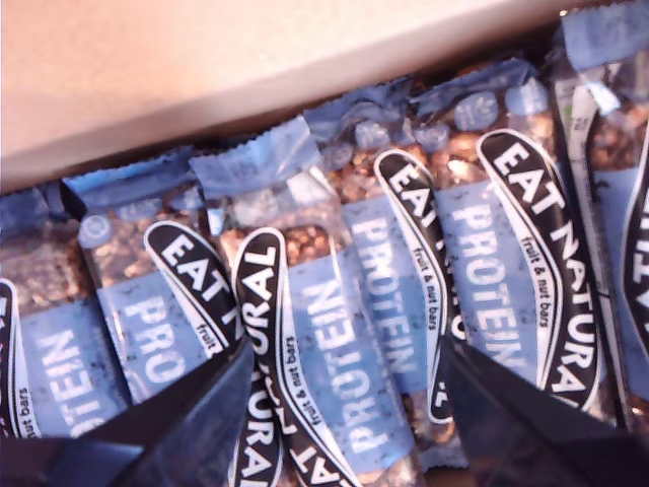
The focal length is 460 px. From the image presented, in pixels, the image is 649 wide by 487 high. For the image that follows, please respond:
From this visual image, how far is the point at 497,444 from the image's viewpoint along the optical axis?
96 millimetres

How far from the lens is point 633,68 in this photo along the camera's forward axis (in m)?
0.115

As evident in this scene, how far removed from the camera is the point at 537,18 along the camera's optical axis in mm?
113

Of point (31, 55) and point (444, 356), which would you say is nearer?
point (31, 55)

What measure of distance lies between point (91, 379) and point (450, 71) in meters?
0.143

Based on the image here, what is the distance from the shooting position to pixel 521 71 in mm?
124

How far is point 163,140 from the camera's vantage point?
0.416 feet

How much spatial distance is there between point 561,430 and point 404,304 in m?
0.074

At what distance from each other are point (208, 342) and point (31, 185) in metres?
0.071

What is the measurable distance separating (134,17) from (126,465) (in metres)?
0.080

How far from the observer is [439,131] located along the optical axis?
13.7 cm

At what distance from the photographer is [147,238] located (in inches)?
5.29

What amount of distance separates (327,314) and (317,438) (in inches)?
1.52

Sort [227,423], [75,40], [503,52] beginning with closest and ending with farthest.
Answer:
[75,40] → [227,423] → [503,52]

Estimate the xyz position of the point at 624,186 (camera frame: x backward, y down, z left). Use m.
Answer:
(-0.115, -0.016, -0.073)

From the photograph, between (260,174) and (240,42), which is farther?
(260,174)

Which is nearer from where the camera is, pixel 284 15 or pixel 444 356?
pixel 284 15

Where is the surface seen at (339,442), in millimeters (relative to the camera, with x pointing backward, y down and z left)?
(-138, 58, -2)

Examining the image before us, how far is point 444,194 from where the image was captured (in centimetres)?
14.0

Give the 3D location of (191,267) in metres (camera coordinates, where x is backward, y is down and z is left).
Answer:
(-0.136, 0.005, 0.041)

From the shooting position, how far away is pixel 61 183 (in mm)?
139

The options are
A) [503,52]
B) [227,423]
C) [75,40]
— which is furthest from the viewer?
[503,52]
